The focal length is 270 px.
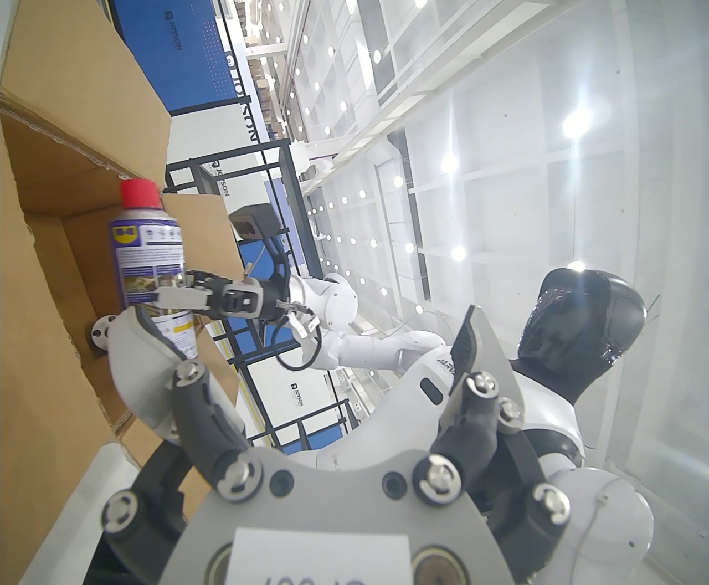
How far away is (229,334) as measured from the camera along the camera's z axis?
56.23 inches

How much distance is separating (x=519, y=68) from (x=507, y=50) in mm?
248

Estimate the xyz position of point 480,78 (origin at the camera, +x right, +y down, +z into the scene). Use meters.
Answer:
(1.716, -2.647, 3.036)

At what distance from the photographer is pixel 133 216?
0.244 m

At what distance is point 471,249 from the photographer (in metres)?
4.028

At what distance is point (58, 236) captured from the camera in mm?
365

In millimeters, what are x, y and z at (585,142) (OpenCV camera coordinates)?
(2325, -1463, 2314)

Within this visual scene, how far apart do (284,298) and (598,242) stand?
347.2 centimetres

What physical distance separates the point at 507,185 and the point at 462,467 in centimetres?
402.9

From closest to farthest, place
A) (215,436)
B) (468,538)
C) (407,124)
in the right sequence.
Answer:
(468,538)
(215,436)
(407,124)

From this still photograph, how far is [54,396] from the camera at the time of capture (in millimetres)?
128

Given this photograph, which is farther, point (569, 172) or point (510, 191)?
point (510, 191)

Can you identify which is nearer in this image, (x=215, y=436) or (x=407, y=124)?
(x=215, y=436)

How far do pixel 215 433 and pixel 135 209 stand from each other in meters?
0.272

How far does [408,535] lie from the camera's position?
0.050 m

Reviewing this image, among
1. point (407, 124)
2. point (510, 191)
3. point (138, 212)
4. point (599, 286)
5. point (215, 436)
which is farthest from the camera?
point (407, 124)

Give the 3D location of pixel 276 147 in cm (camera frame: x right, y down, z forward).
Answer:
(-22.9, -55.7, 96.7)

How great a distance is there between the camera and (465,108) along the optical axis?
337.0 cm

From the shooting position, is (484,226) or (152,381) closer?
(152,381)

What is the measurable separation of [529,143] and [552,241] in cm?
112.6

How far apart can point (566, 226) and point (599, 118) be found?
1.030m

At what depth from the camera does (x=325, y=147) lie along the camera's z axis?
6.033 m

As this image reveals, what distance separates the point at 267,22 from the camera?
5321 mm
